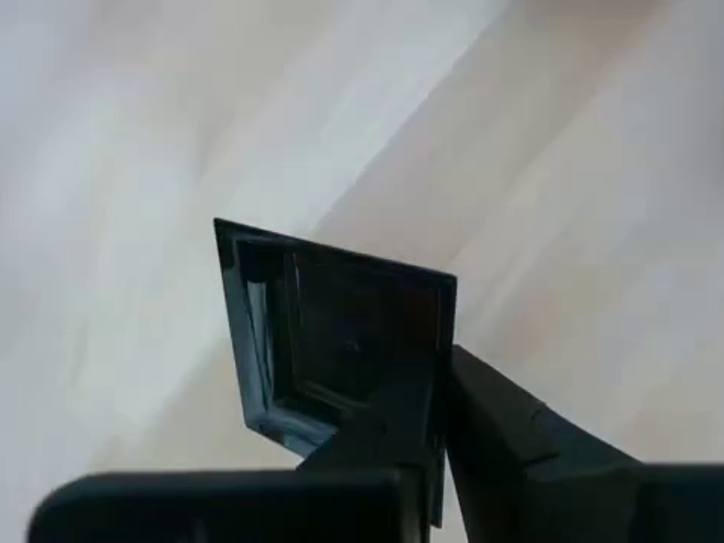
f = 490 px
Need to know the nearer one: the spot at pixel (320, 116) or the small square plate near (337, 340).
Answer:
The small square plate near (337, 340).
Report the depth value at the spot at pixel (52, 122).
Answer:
~178 millimeters.
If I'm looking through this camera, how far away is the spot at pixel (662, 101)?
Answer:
~175 millimeters.
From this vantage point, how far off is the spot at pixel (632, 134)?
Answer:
~175 millimeters.
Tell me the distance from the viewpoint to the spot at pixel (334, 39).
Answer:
~177 millimeters.
